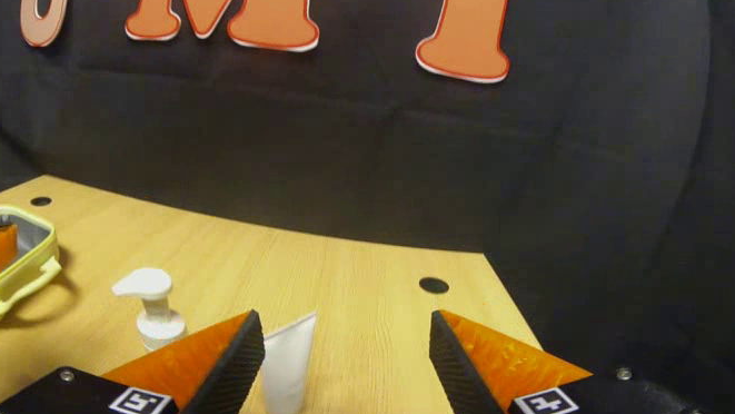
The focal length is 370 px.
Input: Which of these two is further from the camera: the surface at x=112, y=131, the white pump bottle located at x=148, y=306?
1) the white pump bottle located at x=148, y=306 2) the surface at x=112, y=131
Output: 2) the surface at x=112, y=131
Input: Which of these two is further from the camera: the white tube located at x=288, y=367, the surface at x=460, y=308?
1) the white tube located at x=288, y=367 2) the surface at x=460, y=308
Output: 2) the surface at x=460, y=308
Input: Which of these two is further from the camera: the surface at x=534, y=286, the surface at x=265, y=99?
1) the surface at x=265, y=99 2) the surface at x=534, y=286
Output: 2) the surface at x=534, y=286
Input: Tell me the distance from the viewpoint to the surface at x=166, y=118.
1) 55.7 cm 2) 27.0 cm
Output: 1) 55.7 cm
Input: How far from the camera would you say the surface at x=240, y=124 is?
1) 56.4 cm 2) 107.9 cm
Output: 1) 56.4 cm
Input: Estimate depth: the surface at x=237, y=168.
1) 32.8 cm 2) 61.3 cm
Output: 2) 61.3 cm
